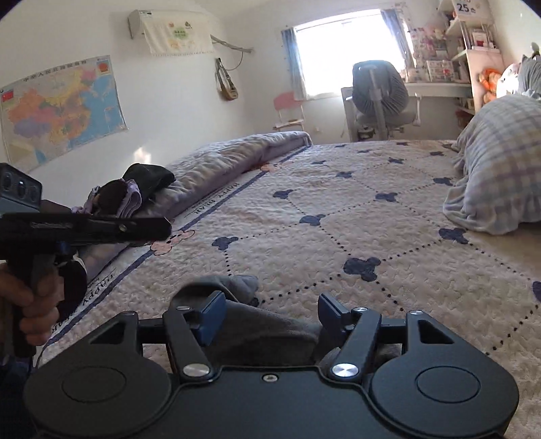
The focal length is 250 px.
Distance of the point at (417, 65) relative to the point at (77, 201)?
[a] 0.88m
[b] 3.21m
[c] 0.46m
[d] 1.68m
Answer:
b
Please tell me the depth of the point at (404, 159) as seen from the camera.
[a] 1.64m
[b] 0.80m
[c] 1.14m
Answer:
b
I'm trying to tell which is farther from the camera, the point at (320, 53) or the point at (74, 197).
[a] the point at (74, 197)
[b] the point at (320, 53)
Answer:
b
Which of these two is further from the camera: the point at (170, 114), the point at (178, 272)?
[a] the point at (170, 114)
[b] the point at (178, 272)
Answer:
a
